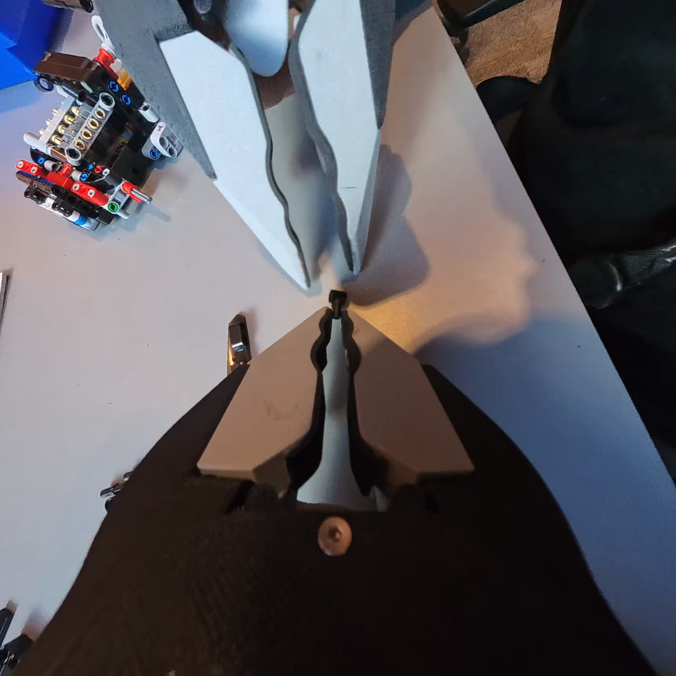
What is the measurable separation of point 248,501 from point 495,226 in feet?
0.537

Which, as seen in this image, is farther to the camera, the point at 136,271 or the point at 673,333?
the point at 136,271

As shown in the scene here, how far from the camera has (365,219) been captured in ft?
0.449

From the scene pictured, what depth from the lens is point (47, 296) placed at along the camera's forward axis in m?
0.205

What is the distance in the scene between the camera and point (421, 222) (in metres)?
0.158

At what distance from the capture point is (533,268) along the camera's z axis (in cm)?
14.0

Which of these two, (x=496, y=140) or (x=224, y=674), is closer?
(x=224, y=674)

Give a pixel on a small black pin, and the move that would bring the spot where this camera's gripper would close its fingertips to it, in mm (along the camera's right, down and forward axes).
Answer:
[337, 298], offset (0, -6, -2)

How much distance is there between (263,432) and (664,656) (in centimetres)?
16.6

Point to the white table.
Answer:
(110, 347)

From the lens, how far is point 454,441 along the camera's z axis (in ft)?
0.232

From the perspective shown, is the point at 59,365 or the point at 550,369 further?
the point at 59,365

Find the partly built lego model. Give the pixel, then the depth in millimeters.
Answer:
(87,146), 181 millimeters

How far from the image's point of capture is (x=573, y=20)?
0.178 m

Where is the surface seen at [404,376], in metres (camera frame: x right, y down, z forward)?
(0.021, 0.012, 0.091)

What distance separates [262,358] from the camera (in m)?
0.098

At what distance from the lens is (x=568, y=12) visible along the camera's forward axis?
18.7cm

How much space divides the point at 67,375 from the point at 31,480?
6.5cm

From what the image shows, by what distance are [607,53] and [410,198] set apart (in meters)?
0.118

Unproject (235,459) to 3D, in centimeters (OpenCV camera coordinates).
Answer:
(-2.4, 2.8, 6.6)
